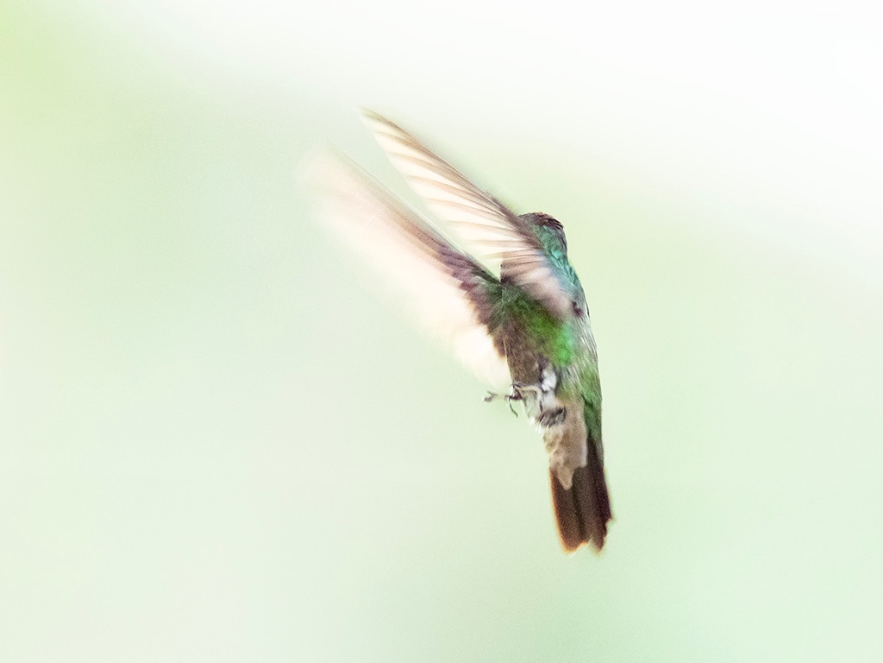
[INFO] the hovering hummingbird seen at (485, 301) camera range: 241mm.
